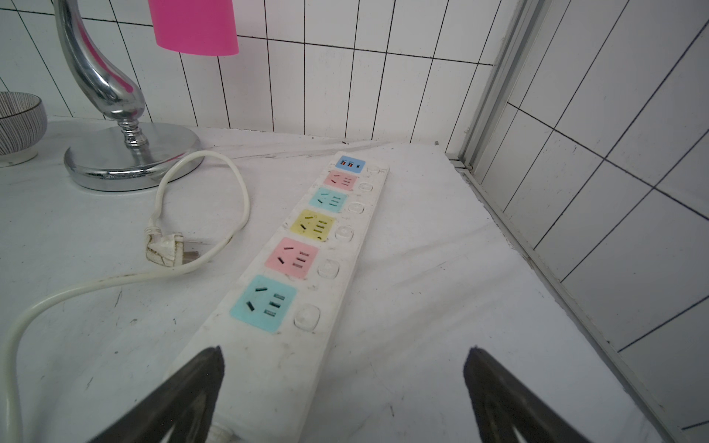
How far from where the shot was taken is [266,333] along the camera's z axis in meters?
0.15

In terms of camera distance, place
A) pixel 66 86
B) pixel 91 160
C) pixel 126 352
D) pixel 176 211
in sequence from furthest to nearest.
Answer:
pixel 66 86 > pixel 91 160 > pixel 176 211 > pixel 126 352

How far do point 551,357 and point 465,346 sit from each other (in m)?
0.07

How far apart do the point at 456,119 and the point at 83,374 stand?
1.735ft

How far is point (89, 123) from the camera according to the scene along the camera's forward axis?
421 millimetres

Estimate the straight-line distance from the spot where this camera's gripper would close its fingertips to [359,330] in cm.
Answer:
10.2

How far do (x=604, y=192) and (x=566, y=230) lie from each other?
5.3 cm

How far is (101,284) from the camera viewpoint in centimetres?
17.5

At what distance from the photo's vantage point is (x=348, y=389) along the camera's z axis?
0.16m

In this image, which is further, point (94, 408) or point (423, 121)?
point (423, 121)

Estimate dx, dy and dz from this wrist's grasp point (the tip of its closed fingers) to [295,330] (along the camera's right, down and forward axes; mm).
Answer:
(-31, 13, 61)

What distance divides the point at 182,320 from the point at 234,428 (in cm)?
10.0

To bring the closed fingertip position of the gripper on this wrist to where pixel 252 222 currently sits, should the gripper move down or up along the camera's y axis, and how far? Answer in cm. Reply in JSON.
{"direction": "up", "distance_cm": 4.9}

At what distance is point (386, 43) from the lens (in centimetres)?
37.4

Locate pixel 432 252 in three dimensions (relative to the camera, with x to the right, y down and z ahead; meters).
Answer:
(0.094, 0.031, 0.263)

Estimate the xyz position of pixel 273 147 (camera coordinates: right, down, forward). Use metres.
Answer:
(-0.119, -0.116, 0.417)

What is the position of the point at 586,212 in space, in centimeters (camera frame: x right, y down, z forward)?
(26.0, -0.9, 26.6)

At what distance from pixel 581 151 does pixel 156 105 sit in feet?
1.98

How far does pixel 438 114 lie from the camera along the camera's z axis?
1.429 ft

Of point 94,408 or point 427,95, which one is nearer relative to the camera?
point 94,408

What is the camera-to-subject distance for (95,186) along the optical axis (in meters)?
0.28

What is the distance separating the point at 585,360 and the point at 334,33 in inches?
17.57

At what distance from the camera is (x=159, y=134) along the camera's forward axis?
36.4cm

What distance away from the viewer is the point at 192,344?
14.8cm

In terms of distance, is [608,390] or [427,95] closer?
[608,390]

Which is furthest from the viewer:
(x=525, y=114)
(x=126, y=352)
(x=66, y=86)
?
(x=66, y=86)

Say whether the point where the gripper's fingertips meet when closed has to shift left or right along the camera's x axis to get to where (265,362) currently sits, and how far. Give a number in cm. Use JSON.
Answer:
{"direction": "left", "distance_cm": 4.5}
